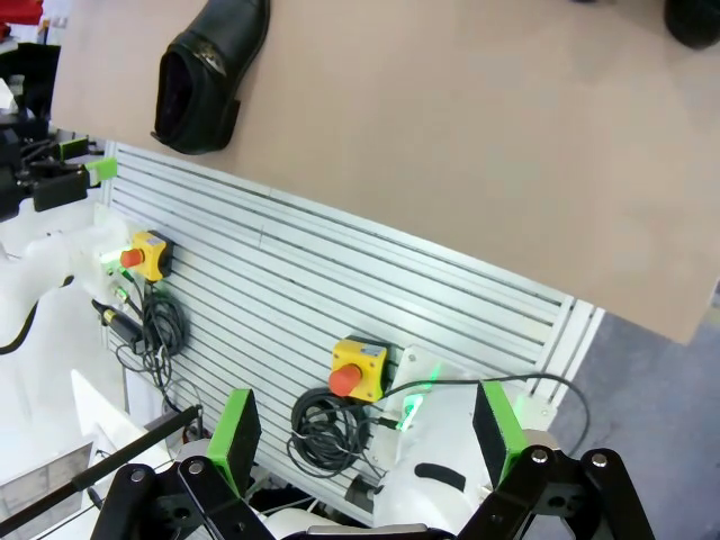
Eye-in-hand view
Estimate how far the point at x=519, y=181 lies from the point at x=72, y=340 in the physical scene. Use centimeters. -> 141.9 cm
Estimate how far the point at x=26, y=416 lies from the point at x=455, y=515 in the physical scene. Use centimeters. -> 144.2 cm
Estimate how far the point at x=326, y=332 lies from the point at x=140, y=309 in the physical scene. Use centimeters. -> 46.6 cm
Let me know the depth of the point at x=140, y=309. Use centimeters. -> 82.0 cm
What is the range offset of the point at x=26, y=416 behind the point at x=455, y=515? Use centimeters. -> 66.9 cm
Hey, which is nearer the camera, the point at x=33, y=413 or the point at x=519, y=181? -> the point at x=519, y=181
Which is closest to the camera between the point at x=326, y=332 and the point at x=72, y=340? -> the point at x=326, y=332
